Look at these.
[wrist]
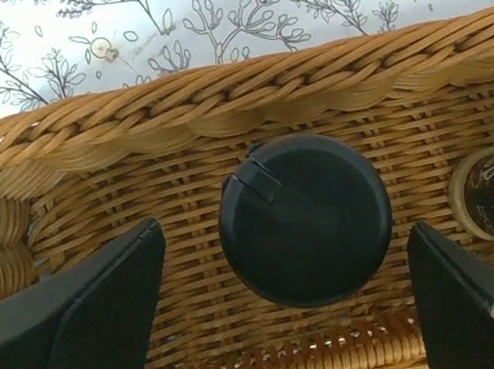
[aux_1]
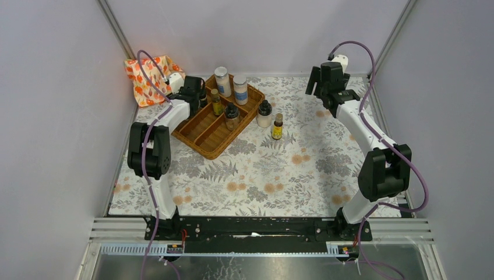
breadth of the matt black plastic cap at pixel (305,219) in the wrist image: 4.0 cm
